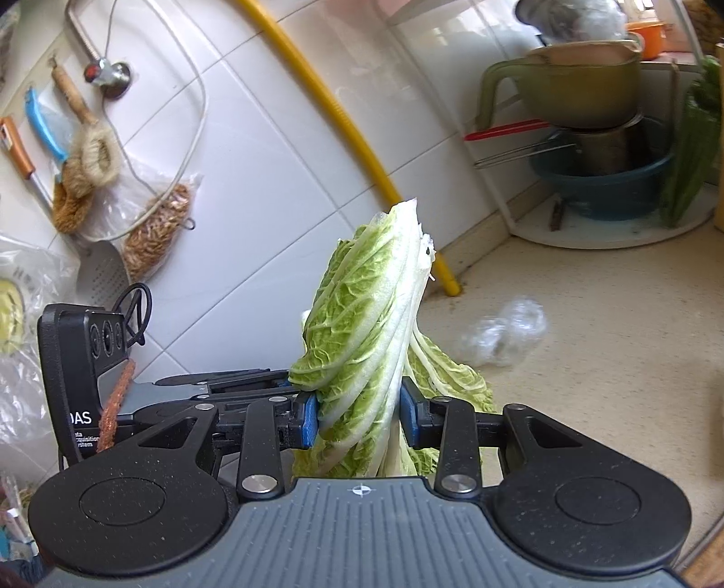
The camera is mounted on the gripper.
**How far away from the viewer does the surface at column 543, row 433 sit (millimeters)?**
approx. 76 mm

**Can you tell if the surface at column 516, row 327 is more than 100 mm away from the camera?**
yes

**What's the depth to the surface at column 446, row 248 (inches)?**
approx. 17.9 in

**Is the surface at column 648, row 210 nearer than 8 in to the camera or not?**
no

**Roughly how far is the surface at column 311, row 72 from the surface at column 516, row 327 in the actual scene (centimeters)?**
approx. 35.2 cm

